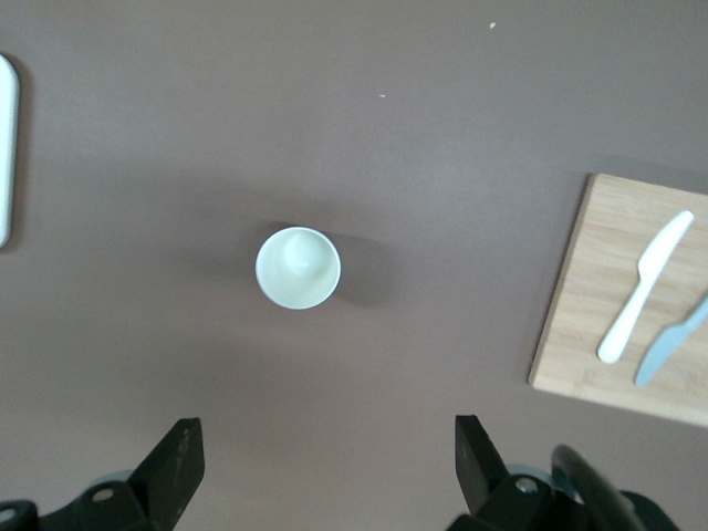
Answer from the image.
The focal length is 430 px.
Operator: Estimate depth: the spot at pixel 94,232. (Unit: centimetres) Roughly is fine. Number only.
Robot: 48
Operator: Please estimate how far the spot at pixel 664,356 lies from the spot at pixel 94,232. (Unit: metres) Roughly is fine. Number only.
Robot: 0.64
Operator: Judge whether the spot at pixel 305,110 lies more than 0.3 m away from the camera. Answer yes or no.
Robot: Yes
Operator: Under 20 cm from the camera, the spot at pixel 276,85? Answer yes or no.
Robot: No
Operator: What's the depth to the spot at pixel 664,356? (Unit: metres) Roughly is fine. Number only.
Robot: 0.45
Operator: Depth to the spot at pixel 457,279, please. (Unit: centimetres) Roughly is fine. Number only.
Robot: 46
